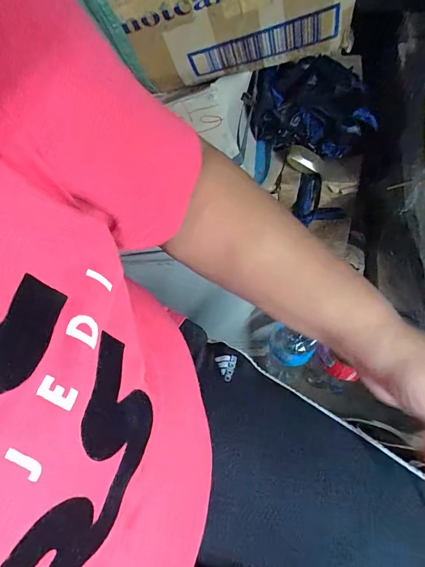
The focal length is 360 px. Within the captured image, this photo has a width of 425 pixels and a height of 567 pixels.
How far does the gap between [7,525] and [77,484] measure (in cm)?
2.3

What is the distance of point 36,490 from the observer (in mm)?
116

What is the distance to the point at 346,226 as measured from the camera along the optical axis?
55.6cm

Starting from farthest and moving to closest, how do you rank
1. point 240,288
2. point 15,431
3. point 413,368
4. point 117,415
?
point 240,288, point 413,368, point 117,415, point 15,431

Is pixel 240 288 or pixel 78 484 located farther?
pixel 240 288

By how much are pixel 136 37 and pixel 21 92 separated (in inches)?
9.62

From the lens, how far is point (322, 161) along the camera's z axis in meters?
0.529

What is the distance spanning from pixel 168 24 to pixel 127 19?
0.040 metres

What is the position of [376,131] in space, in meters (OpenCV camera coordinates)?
(0.222, -0.207, 0.483)

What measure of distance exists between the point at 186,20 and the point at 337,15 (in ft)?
0.511

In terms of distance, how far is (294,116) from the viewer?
486 millimetres

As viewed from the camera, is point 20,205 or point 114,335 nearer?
point 20,205

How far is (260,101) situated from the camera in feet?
1.595

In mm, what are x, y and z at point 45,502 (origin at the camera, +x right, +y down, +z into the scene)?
(-55, 73, 118)

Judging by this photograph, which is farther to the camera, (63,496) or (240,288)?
(240,288)

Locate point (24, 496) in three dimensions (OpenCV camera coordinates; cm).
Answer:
(-6.0, 6.8, 11.3)

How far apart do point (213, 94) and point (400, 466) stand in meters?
0.391

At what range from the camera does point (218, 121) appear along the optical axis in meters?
0.415

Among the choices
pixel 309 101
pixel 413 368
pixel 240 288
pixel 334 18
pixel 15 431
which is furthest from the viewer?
pixel 309 101

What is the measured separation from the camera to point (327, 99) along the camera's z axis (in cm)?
46.2

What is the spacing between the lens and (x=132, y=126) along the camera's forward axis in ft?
0.754

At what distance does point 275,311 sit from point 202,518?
0.480 feet

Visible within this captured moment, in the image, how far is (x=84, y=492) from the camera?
13.0 centimetres
